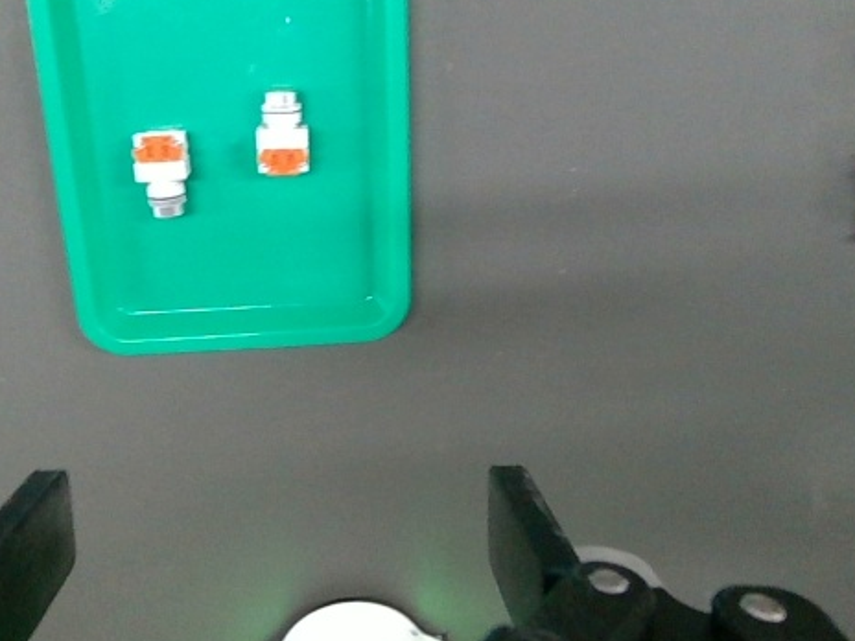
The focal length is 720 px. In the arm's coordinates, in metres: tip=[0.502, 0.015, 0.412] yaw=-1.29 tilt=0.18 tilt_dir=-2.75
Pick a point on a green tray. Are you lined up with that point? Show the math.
Green tray: at (172, 11)
Spot straight below the gripper: (302, 183)
Error right in the image ≈ -0.092 m
Error up in the image ≈ 0.132 m
Image right, in the arm's axes = (cos(yaw), sin(yaw)) = (cos(-1.29), sin(-1.29)) = (0.277, -0.961)
Image up, in the arm's axes = (-sin(yaw), cos(yaw)) = (0.961, 0.277)
Move = error right * image right + error up * image up = -0.092 * (0.277, -0.961) + 0.132 * (0.961, 0.277) = (0.101, 0.125) m
Goal = tip + move = (0.502, 0.015) + (0.101, 0.125) = (0.603, 0.140) m
Length of the move = sqrt(0.101^2 + 0.125^2) = 0.161 m
Lined up (within 0.02 m)? 0.161 >= 0.02, so no
